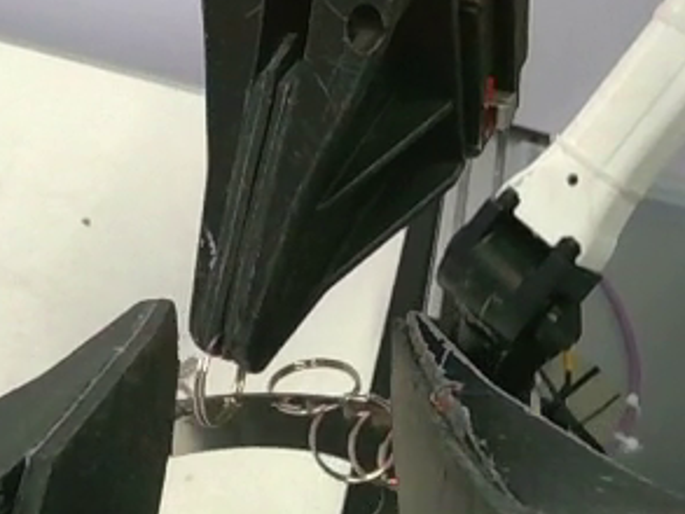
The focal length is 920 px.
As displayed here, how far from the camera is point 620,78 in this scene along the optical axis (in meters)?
0.514

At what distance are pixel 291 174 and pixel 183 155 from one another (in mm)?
582

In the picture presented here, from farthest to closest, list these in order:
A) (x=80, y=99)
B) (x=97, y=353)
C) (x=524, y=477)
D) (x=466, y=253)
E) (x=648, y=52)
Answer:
(x=80, y=99), (x=466, y=253), (x=648, y=52), (x=97, y=353), (x=524, y=477)

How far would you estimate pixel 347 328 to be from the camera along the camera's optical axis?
663 millimetres

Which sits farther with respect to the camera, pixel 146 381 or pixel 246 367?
pixel 246 367

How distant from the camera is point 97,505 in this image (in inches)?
3.96

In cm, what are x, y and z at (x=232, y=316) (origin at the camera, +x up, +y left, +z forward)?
(-1.3, 2.4, 20.3)

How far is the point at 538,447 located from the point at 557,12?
74.6cm

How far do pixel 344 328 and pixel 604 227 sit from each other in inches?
8.29

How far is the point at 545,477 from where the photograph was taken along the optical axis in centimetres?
8.3

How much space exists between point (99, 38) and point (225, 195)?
0.728m

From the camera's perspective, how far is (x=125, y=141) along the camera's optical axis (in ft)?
2.493

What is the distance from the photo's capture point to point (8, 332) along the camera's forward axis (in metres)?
0.602

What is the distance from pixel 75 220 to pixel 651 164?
408 millimetres

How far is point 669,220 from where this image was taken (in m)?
0.821

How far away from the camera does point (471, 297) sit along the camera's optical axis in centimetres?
55.3

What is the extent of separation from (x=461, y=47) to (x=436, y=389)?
0.121 m

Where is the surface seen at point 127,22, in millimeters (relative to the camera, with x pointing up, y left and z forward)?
(223, 204, 856)

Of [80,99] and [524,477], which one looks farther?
[80,99]

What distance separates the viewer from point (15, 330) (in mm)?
605

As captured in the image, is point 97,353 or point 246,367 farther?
point 246,367

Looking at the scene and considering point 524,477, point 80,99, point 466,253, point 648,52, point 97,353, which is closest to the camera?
point 524,477

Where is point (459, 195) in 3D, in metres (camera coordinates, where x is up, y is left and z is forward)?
(0.053, -0.099, 0.785)
